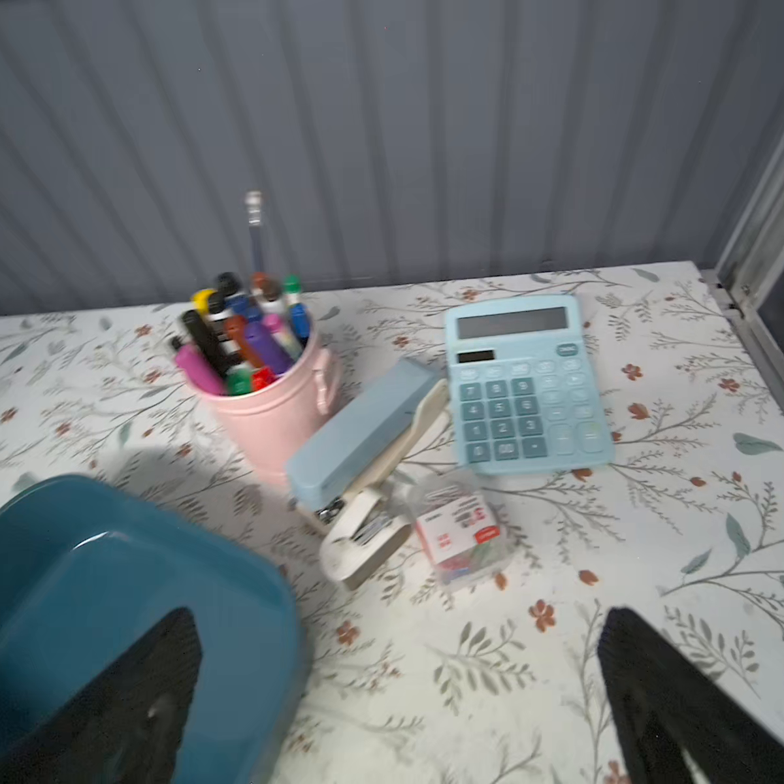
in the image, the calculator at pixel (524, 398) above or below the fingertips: Above.
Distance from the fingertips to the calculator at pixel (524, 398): 28.1 centimeters.
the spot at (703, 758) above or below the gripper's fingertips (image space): Below.
